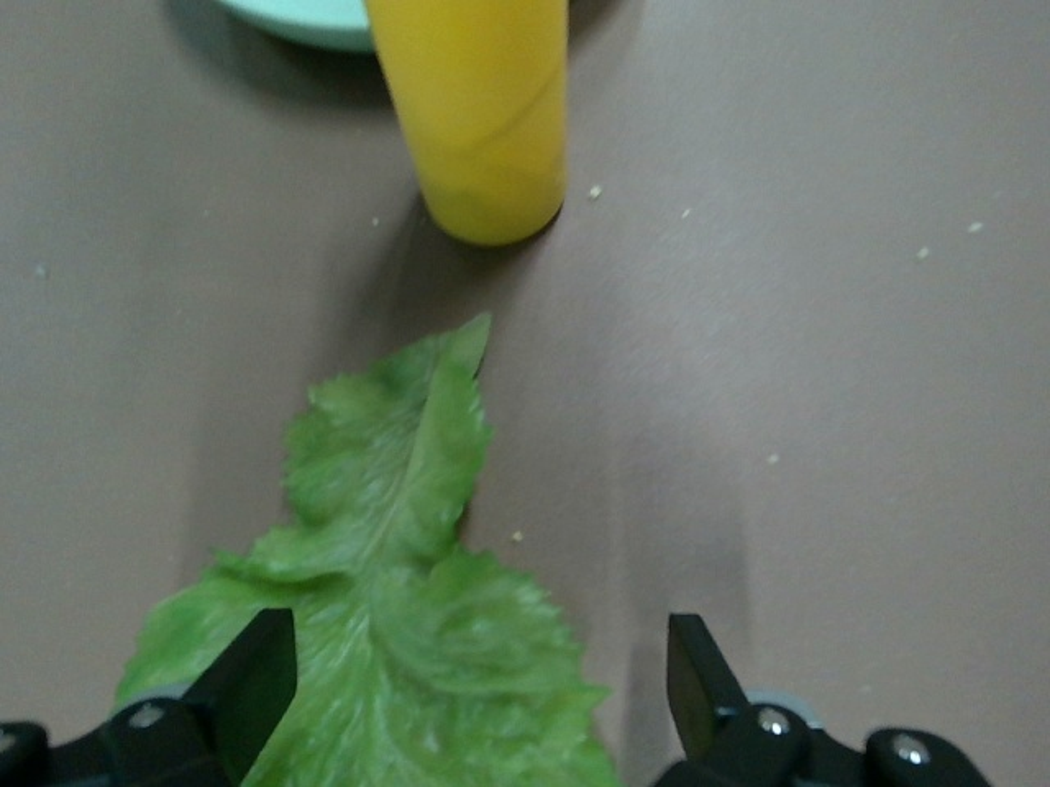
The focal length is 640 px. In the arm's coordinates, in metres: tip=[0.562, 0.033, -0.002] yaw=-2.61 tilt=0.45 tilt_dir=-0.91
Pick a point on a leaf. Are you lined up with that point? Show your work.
Leaf: pixel (386, 558)
Where the gripper would land: (487, 627)
Error right in the picture ≈ -0.025 m
Error up in the picture ≈ 0.017 m
Picture right, in the arm's axes = (cos(yaw), sin(yaw)) = (cos(-2.61), sin(-2.61)) = (-0.862, -0.507)
Picture up, in the arm's axes = (-sin(yaw), cos(yaw)) = (0.507, -0.862)
Move = error right × picture right + error up × picture up = -0.025 × (-0.862, -0.507) + 0.017 × (0.507, -0.862) = (0.030, -0.002) m
Goal = tip + move = (0.562, 0.033) + (0.030, -0.002) = (0.592, 0.031) m
Distance to move = √(0.030² + (-0.002)²) = 0.030 m
Lined up (within 0.02 m)? 0.030 ≥ 0.02, so no
